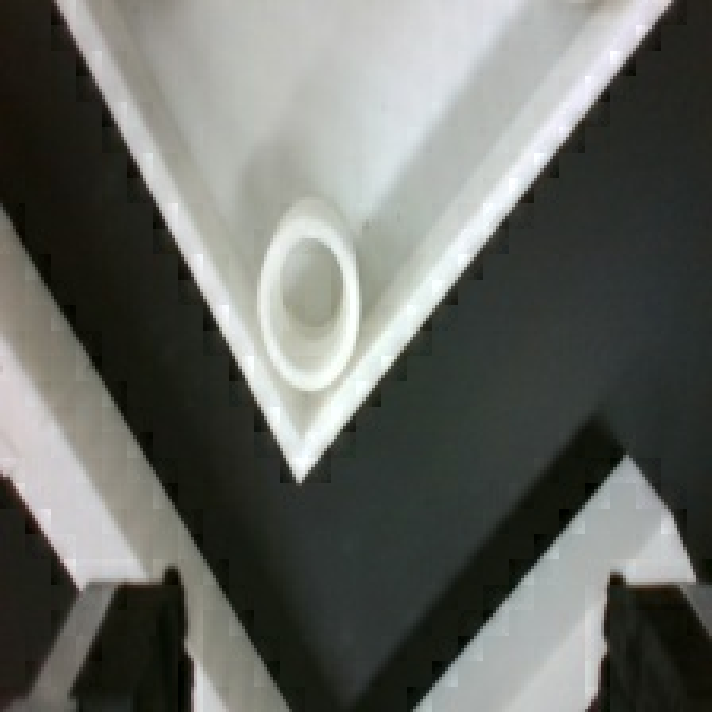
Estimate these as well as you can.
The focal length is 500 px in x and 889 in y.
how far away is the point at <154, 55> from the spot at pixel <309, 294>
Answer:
The vector from the spot at pixel <309, 294> to the point at <154, 55> has a length of 6.9 centimetres.
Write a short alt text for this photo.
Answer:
A robot gripper's view of a hollow white piece near the corner of a white tray, with a dark surface around it.
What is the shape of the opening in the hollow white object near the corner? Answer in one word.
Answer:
Oval
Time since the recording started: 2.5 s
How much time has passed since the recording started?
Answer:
2.5 seconds have passed since the recording started.
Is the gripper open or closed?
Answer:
The gripper is open.
